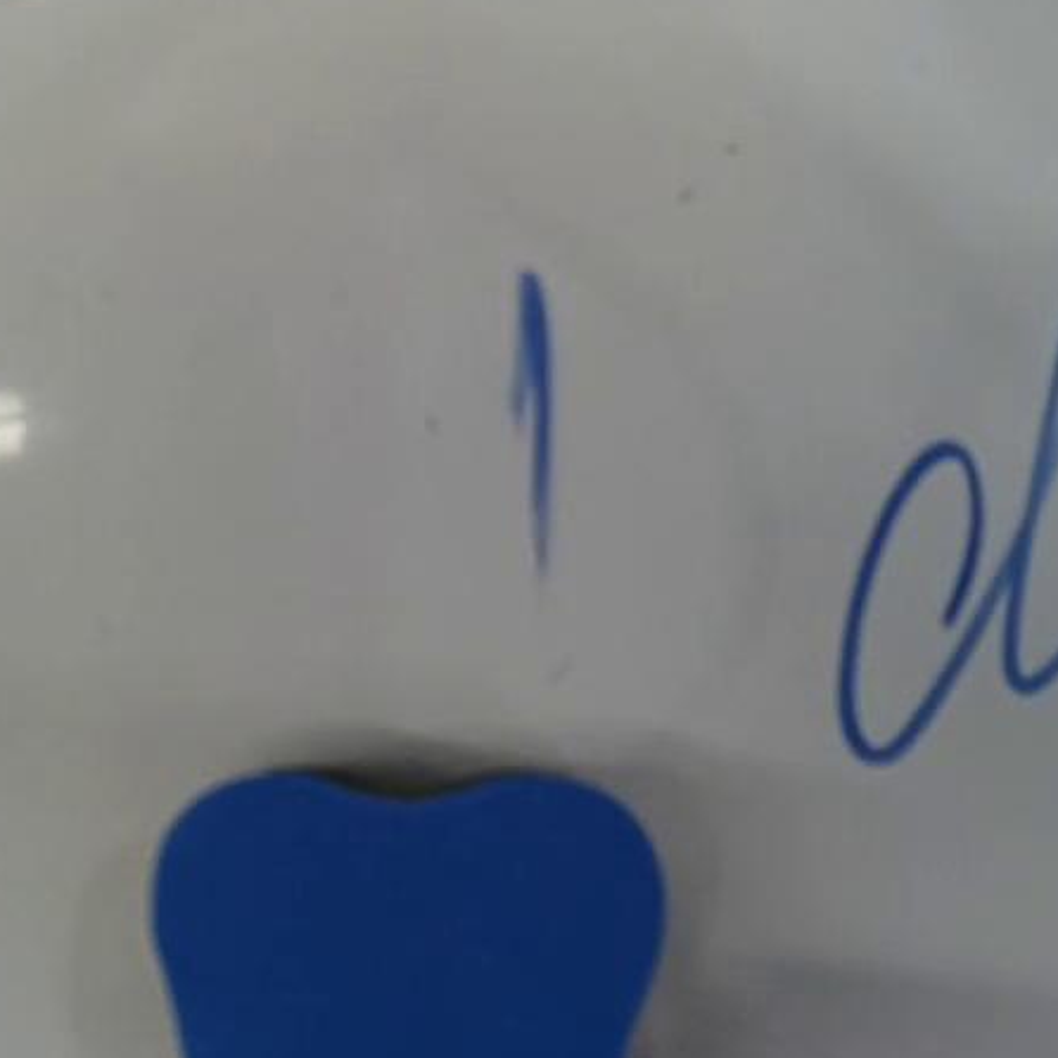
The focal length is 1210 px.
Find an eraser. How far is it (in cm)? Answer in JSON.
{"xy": [406, 919], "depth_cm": 8.7}
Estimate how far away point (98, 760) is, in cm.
10.1
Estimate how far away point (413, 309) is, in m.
0.104
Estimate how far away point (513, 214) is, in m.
0.104
